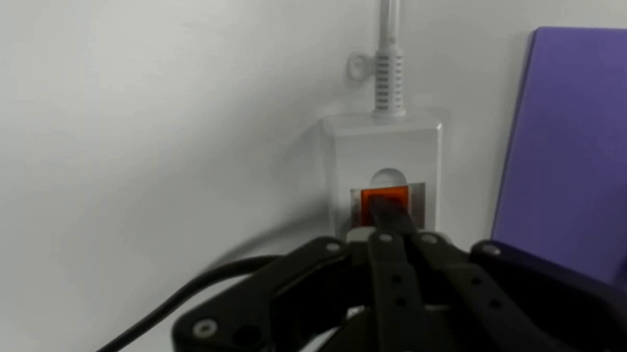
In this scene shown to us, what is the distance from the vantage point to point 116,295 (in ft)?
0.714

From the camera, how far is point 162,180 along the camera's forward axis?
0.199 meters

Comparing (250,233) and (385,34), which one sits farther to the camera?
(250,233)

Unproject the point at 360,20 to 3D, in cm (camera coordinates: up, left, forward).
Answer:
(7.3, -2.2, 17.9)

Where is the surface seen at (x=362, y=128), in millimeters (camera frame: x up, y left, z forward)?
(21, -21, 164)

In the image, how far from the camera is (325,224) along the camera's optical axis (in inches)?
8.32

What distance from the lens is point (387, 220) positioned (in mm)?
141

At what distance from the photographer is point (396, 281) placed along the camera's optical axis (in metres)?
0.096

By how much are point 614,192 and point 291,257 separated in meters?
0.206

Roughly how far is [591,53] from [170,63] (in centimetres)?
20.7

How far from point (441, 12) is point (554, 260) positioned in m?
0.161

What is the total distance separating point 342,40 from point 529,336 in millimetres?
147

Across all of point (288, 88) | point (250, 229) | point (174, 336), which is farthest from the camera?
point (250, 229)

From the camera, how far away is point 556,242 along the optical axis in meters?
0.223

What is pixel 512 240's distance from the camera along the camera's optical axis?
222mm

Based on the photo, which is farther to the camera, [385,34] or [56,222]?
[56,222]

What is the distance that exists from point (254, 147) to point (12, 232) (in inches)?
5.36

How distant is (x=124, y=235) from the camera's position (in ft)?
0.679

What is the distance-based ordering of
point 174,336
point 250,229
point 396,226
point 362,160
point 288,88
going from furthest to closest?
point 250,229
point 288,88
point 362,160
point 396,226
point 174,336

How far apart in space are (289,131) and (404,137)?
6.0 centimetres

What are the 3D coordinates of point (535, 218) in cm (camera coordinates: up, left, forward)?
(-2.5, -12.8, 21.8)

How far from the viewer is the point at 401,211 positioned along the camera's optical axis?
150 millimetres

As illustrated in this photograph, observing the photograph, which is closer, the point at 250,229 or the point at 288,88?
the point at 288,88
